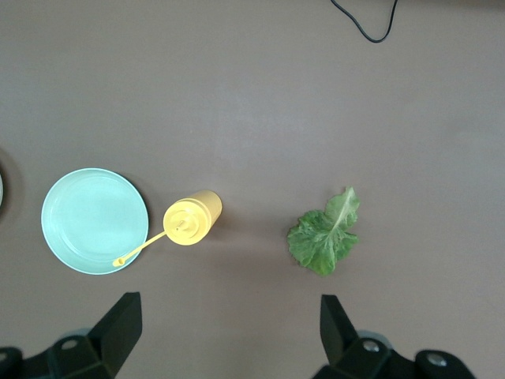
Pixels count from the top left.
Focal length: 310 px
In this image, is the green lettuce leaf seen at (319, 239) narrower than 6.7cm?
no
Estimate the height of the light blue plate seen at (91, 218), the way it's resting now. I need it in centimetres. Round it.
2cm
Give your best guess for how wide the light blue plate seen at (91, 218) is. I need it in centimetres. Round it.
20cm
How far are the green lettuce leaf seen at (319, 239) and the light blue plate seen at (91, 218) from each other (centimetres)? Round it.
43cm
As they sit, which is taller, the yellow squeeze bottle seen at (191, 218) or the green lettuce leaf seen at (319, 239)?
the yellow squeeze bottle
